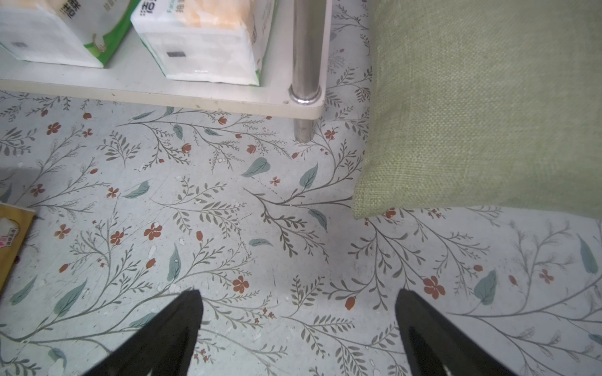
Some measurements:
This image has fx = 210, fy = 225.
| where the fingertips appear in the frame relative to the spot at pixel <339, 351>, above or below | above |
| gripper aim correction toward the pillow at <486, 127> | 12.0 centimetres right, then 5.8 centimetres up |
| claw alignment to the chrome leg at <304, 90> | 0.4 centimetres right, then 7.4 centimetres up |
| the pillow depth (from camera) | 13.6 centimetres |
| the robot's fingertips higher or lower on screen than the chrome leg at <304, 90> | lower |
